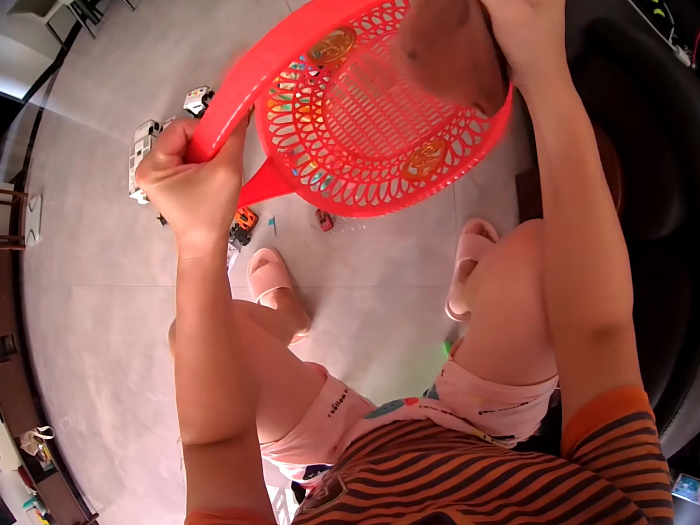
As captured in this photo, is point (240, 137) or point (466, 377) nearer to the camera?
point (240, 137)

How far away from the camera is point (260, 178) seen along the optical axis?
0.483 m

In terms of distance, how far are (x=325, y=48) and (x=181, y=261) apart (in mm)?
409

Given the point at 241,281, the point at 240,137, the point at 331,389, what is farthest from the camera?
the point at 241,281

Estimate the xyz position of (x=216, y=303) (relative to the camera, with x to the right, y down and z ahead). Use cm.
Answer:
(-10.5, 3.1, 21.6)

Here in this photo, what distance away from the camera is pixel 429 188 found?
1.341 ft

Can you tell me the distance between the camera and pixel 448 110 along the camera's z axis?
419mm

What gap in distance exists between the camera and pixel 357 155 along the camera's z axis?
53.3 cm

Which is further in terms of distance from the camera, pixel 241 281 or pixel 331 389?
pixel 241 281

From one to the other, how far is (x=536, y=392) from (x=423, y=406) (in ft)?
0.489

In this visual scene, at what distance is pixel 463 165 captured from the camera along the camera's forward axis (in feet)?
1.200

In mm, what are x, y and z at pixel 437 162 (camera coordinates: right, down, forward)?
(127, -147, 405)

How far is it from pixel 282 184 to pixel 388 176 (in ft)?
0.594

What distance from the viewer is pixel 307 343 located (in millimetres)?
724

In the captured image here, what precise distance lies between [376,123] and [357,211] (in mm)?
167

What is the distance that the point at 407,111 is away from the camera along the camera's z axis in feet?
1.475

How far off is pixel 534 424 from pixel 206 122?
48.3cm

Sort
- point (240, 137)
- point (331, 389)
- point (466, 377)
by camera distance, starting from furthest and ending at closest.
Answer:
point (331, 389)
point (466, 377)
point (240, 137)

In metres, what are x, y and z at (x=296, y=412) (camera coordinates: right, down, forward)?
(-0.067, 0.186, 0.332)

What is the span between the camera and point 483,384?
1.031 ft

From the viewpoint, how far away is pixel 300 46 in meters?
0.123

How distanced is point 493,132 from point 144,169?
364mm
